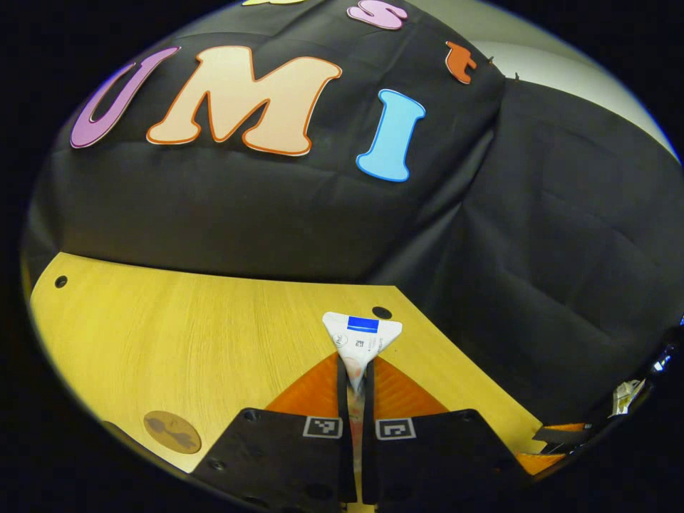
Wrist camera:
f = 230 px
From the lens, the table @ [189, 342] is about 299mm away.
In camera coordinates, pixel [537, 348] has a depth of 483mm.
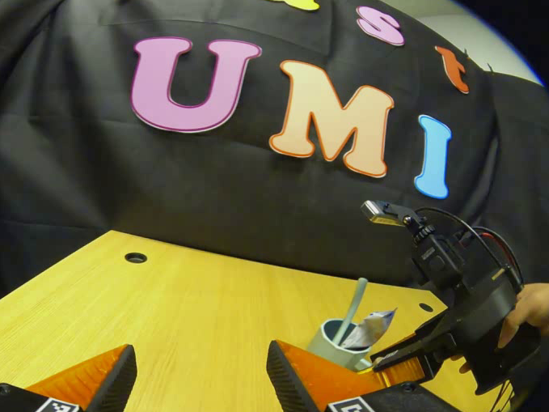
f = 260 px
From the lens, the desktop @ [188, 296] is about 440mm away.
In camera coordinates, pixel [105, 245] has a depth of 528mm.
